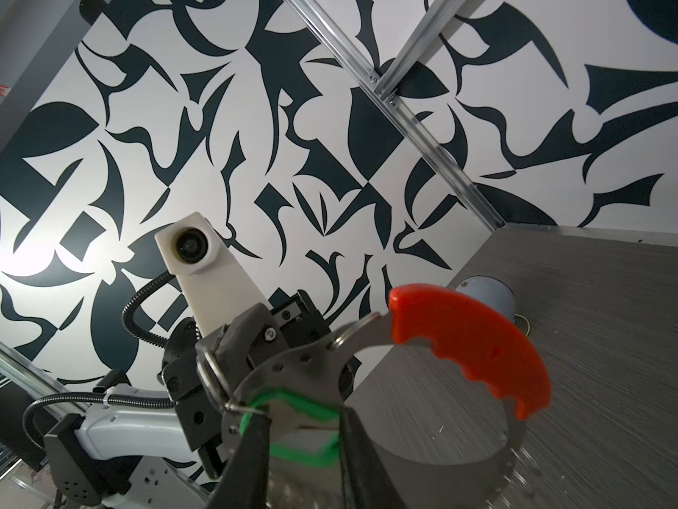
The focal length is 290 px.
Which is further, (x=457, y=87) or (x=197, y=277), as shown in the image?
(x=457, y=87)

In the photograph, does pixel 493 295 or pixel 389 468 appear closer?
pixel 389 468

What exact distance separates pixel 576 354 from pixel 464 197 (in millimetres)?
416

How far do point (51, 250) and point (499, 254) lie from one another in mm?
1004

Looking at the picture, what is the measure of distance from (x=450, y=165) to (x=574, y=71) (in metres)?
0.335

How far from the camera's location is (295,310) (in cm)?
19.1

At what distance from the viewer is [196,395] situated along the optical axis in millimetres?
161

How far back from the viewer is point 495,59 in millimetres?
425

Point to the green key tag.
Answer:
(288, 397)

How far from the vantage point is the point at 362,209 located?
28.08 inches

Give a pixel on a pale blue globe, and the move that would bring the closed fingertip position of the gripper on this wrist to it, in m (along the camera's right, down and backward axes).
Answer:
(487, 293), offset (0.235, 0.005, -0.368)

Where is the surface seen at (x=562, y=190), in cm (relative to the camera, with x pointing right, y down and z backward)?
(37.9, -10.2, -52.8)

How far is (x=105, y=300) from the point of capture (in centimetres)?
63.4

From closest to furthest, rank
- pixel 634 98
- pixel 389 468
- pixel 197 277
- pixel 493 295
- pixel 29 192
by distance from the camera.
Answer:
1. pixel 389 468
2. pixel 197 277
3. pixel 634 98
4. pixel 493 295
5. pixel 29 192

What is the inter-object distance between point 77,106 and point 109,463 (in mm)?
666

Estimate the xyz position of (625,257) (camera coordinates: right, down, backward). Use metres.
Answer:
(0.396, 0.004, -0.438)

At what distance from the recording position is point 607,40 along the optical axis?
12.86 inches

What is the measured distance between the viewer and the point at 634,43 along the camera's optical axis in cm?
31.5

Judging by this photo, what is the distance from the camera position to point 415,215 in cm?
73.8

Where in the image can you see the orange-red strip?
(473, 348)
